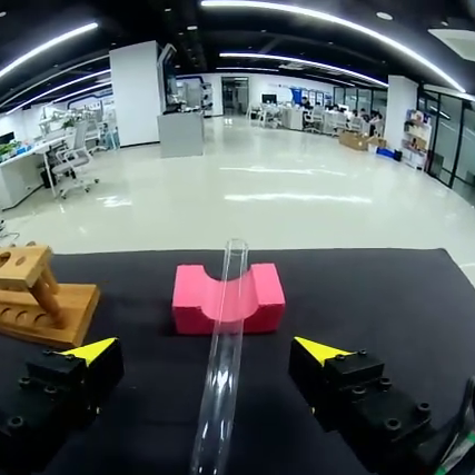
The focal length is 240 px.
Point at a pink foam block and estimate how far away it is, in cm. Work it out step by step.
Location: (196, 294)
Edge pixels: (172, 300), (283, 298)
Span in pixels = sqrt((283 - 172)^2 + (300 - 298)^2) = 111 px
Real span: about 7.9 cm
Distance = focal length * real span / span in pixels = 240 * 7.9 / 111 = 17.1 cm
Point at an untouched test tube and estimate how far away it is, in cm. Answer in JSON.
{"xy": [210, 451], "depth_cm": 10.7}
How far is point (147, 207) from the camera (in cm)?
215.0
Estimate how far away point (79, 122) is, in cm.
243.8
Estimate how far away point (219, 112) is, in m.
5.350
